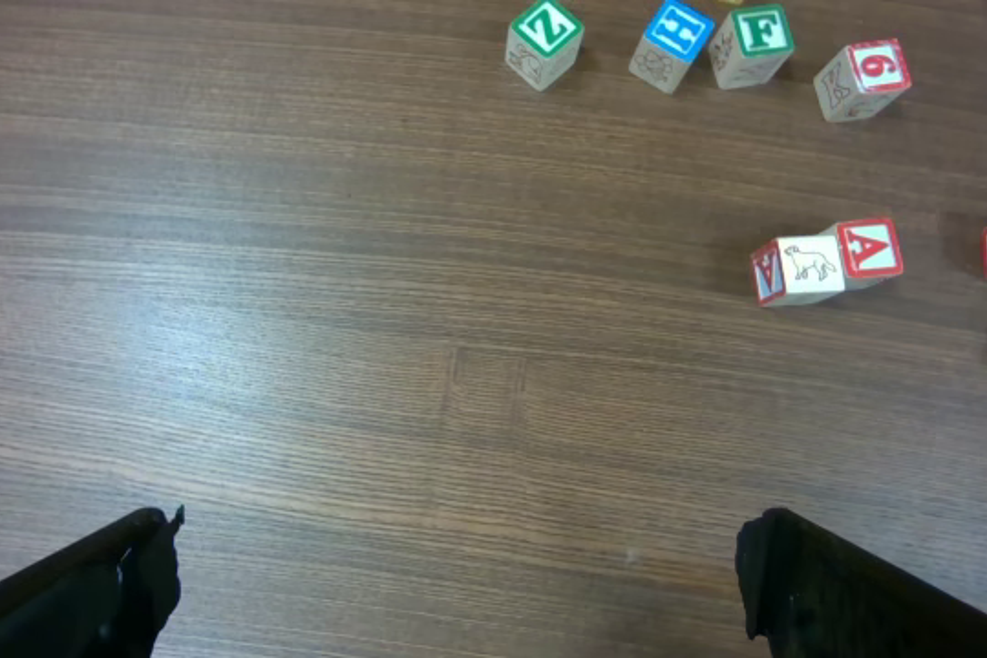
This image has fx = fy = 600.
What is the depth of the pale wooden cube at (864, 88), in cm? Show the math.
Physical size: about 4.0 cm
Opposite edges: (853, 44), (871, 115)
Size in the image = sqrt((871 - 853)^2 + (115 - 44)^2) = 73 px
Depth = focal length * physical size / size in the image = 600 * 4.0 / 73 = 32.9 cm
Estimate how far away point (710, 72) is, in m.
0.34
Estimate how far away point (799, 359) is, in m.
0.31
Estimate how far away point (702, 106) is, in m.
0.34
